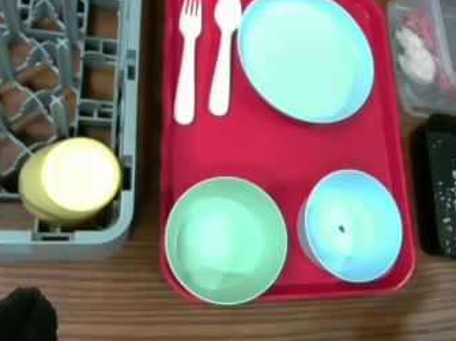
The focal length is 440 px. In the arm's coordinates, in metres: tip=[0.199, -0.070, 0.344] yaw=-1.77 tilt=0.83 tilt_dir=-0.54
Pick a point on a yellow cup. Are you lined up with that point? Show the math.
Yellow cup: pixel (71, 178)
Where the gripper would land, going straight down: (133, 297)
Error right in the image ≈ -0.061 m
Error up in the image ≈ 0.086 m
Image right, in the arm's axes = (cos(yaw), sin(yaw)) = (cos(-1.77), sin(-1.77)) = (-0.198, -0.980)
Image up, in the arm's axes = (-sin(yaw), cos(yaw)) = (0.980, -0.198)
Move = error right × image right + error up × image up = -0.061 × (-0.198, -0.980) + 0.086 × (0.980, -0.198) = (0.096, 0.043) m
New position = tip + move = (0.199, -0.070) + (0.096, 0.043) = (0.295, -0.027) m
Distance to move = √(0.096² + 0.043²) = 0.105 m
Lined up (within 0.02 m)? 0.105 ≥ 0.02, so no
